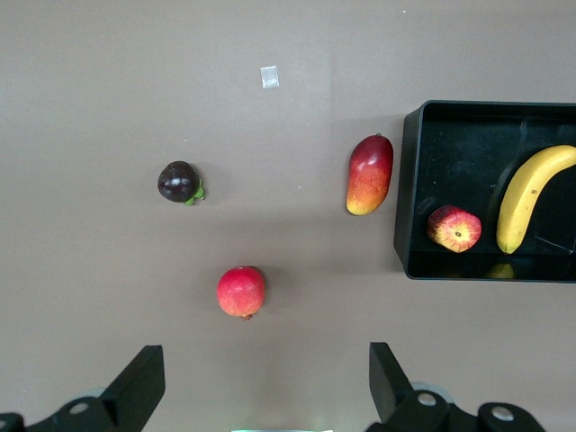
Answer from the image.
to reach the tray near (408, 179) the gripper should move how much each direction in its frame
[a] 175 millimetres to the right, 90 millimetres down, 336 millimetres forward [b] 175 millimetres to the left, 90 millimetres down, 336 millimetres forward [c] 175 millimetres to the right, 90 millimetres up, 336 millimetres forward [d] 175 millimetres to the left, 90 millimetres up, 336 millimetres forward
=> c
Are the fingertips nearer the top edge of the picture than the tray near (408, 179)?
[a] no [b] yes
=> a
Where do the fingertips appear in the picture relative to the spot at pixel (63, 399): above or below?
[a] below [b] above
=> b
